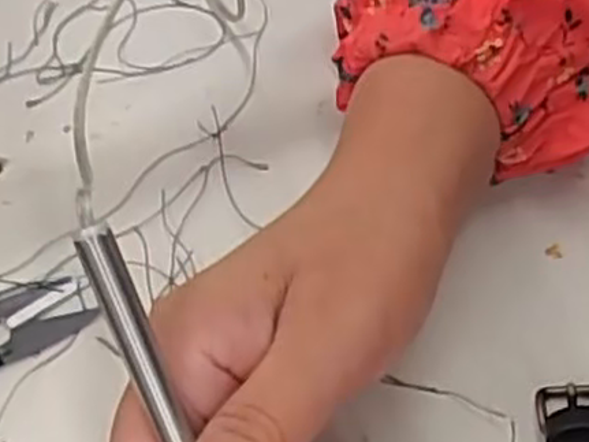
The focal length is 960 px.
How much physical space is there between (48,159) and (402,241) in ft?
0.501

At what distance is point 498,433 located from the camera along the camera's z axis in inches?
11.61

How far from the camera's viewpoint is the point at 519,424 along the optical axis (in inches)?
11.61

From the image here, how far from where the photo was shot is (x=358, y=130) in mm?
282

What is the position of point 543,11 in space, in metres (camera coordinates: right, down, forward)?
(0.077, -0.065, 0.293)

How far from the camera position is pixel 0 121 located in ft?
1.177

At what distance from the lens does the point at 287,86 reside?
1.177 ft

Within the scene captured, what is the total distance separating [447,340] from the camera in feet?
1.025

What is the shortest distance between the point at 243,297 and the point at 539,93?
12.8 centimetres

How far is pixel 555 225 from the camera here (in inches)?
13.11

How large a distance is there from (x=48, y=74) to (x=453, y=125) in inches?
6.79

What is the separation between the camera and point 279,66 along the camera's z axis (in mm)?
360

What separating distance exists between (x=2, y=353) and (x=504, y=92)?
0.182 metres

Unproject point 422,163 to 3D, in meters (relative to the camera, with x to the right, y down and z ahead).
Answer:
(0.036, -0.016, 0.267)

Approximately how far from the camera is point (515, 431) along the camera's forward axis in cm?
29.4

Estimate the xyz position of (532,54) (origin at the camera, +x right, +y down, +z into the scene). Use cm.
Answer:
(7.5, -5.2, 29.7)

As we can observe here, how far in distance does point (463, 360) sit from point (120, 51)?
180mm
